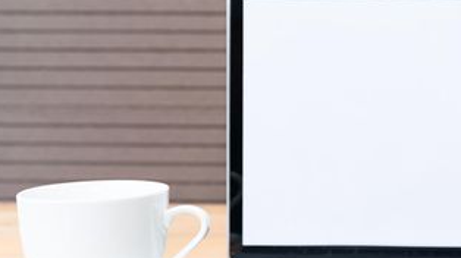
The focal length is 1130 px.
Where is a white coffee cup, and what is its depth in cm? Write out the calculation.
Pixel: (100, 236)
Opposite edges: (22, 242), (207, 230)
Span in the image = √((207 - 22)² + (242 - 230)²) = 185 px
Actual span ≈ 10.1 cm
Distance from the camera = focal length × actual span / span in the image = 1130 × 10.1 / 185 = 61.7 cm
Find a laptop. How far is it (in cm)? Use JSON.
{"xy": [435, 166], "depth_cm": 74.6}
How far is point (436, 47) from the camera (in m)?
0.744
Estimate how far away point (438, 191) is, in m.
0.746
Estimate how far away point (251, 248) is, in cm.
73.6
